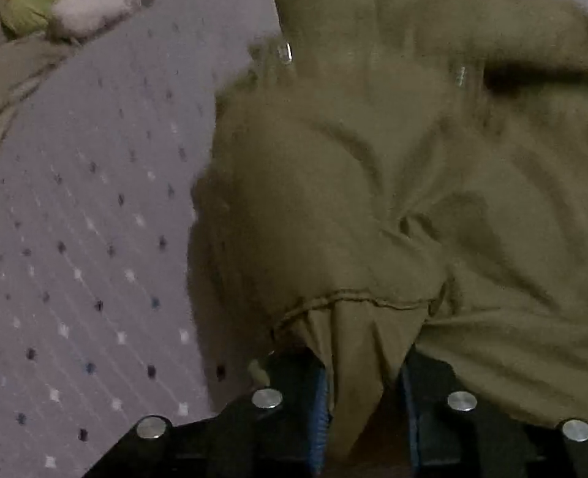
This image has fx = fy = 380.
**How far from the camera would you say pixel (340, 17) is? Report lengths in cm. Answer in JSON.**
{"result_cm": 32}

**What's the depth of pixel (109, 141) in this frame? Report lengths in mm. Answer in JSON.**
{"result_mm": 377}

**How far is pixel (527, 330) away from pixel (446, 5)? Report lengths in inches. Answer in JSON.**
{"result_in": 13}

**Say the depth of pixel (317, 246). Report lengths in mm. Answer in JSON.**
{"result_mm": 120}

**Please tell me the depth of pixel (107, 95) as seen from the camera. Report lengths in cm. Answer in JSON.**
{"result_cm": 46}

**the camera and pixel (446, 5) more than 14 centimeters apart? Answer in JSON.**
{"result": true}

